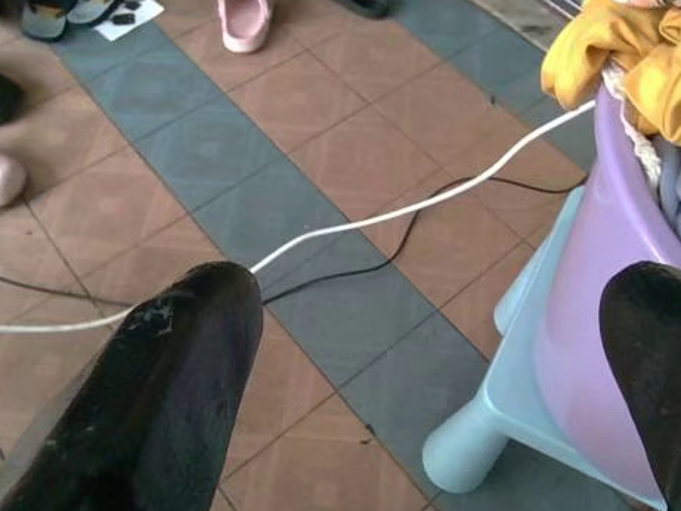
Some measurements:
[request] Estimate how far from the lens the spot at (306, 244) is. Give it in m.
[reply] Estimated at 0.925 m.
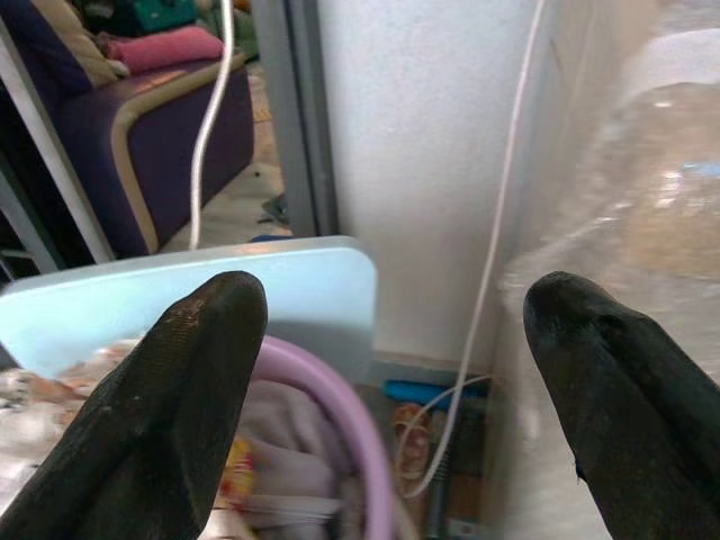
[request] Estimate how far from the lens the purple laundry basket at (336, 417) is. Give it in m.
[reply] Estimated at 0.356 m.
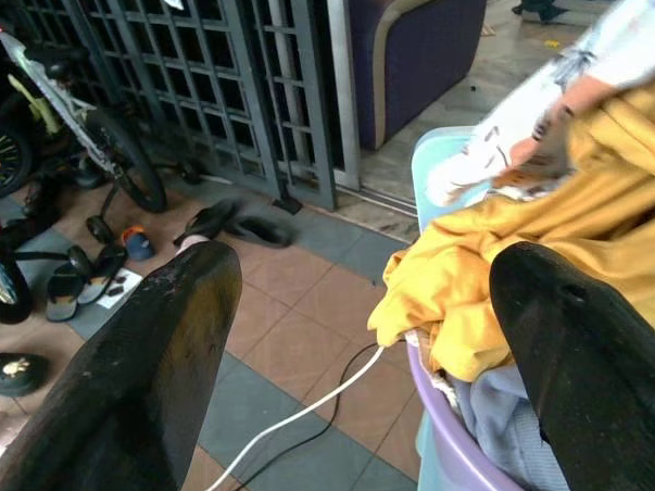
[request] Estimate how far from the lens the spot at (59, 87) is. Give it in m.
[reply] Estimated at 1.299 m.
